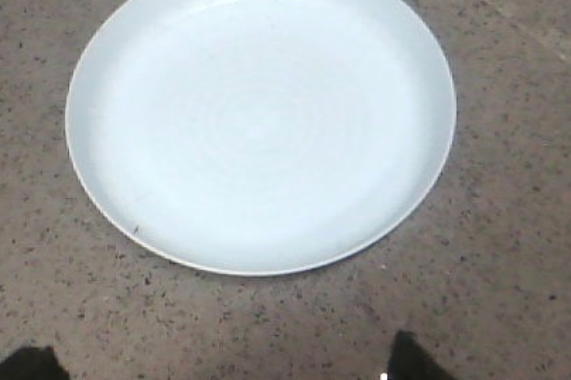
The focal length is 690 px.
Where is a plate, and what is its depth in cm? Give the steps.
Pixel: (262, 103)
Edges: (65, 115), (454, 115)
Apparent span = 454 - 65 = 389 px
Physical span: about 18.3 cm
Depth = focal length * physical span / apparent span = 690 * 18.3 / 389 = 32.5 cm
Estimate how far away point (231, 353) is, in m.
0.297
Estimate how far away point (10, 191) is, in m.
0.341
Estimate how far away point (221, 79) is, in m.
0.356
